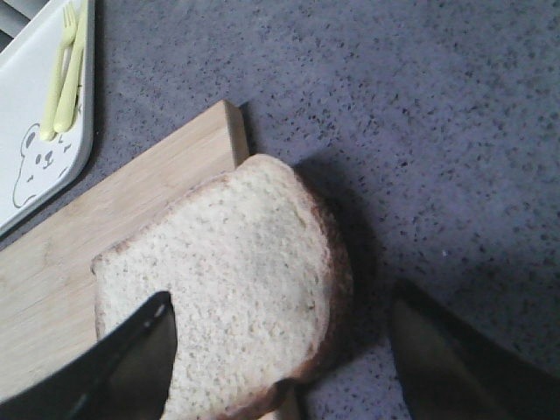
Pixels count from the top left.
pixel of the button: Not in this picture.
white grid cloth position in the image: Not in this picture.
the surface at (x=437, y=45) / the surface at (x=483, y=247) distance: 4 inches.
